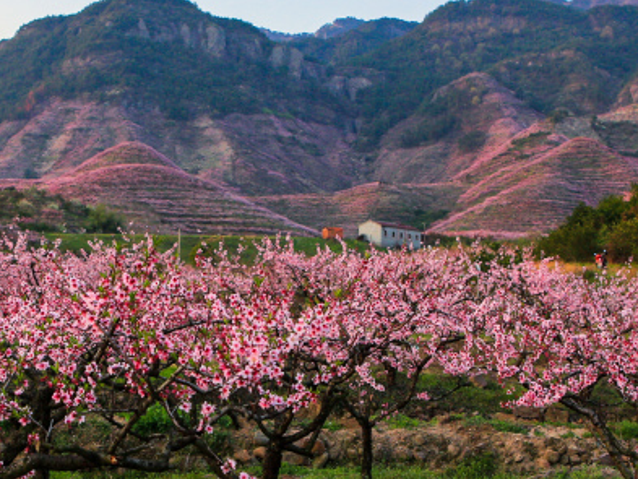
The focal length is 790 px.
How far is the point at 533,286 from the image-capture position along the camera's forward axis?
1236 inches

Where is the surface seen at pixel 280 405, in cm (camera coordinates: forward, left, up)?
(1314, 70, -283)

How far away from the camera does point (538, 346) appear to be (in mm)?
18395

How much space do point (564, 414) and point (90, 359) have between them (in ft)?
72.7

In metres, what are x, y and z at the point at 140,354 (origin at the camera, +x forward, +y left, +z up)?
(10.10, 2.37, -1.54)

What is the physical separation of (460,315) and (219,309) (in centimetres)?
1121

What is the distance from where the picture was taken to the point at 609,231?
55139 millimetres

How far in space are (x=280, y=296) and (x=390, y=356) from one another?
12.3 ft

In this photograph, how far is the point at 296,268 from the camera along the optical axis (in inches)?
1186

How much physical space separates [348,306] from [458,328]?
7029 mm

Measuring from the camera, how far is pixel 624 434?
2352cm

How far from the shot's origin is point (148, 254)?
12.5 metres

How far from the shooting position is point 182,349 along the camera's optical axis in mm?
12612

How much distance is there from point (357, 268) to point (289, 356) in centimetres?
1221

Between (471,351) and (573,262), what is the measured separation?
33.5 metres

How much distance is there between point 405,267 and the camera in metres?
28.4

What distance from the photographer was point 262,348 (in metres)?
11.6

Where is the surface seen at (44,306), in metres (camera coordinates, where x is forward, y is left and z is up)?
(11.83, 4.29, -1.05)
